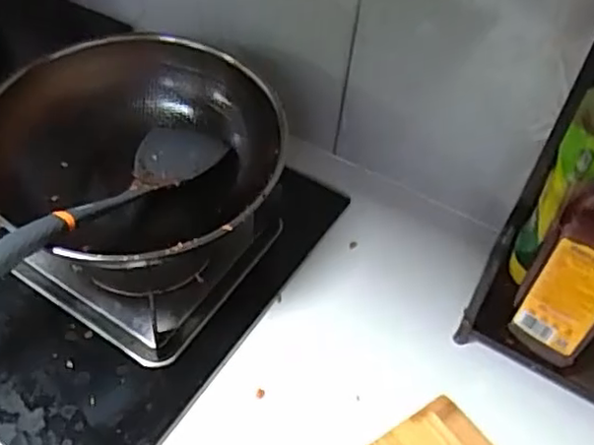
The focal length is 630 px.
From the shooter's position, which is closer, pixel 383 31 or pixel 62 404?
pixel 62 404

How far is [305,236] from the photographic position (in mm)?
719

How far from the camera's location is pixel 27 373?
0.578m

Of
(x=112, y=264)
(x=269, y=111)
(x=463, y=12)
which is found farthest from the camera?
(x=269, y=111)

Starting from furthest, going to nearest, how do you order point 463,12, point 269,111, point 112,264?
point 269,111, point 463,12, point 112,264

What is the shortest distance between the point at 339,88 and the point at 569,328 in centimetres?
35.1

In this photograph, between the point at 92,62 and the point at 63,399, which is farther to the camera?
the point at 92,62

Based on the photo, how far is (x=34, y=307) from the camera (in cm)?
62.7

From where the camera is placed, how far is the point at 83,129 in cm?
67.3

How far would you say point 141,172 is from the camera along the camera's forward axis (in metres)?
0.656

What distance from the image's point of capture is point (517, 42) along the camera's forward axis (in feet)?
2.028

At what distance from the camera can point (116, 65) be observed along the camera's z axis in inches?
27.25

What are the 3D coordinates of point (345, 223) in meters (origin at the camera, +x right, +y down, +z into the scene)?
(0.054, 0.001, 0.738)

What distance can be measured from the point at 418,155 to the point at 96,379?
16.82 inches

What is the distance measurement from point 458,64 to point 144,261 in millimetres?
380

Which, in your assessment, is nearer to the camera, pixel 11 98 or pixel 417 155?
pixel 11 98

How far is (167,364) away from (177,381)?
0.019 m

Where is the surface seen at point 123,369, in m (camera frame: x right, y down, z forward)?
(-0.166, 0.140, 0.597)

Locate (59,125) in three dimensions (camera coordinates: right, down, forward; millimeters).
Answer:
(-263, -107, 664)

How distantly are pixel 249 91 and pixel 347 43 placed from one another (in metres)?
0.126

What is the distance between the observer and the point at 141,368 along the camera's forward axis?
1.967 feet

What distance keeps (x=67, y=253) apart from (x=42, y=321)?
0.147 m

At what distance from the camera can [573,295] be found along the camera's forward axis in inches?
21.87
